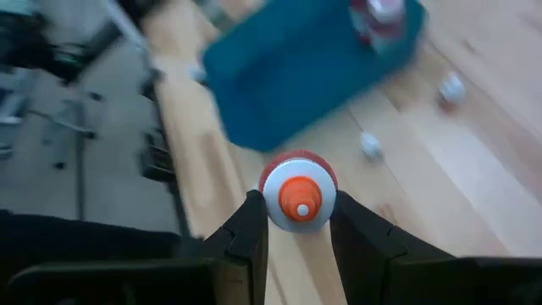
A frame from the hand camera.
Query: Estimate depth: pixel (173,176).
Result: roughly 44.1 cm
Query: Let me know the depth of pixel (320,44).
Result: roughly 40.5 cm
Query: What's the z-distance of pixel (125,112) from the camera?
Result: roughly 207.9 cm
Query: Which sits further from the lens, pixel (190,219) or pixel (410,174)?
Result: pixel (190,219)
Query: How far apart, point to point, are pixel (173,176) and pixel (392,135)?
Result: roughly 32.8 cm
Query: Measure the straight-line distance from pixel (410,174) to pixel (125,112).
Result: roughly 220.9 cm
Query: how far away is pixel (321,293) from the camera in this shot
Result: roughly 29.7 cm
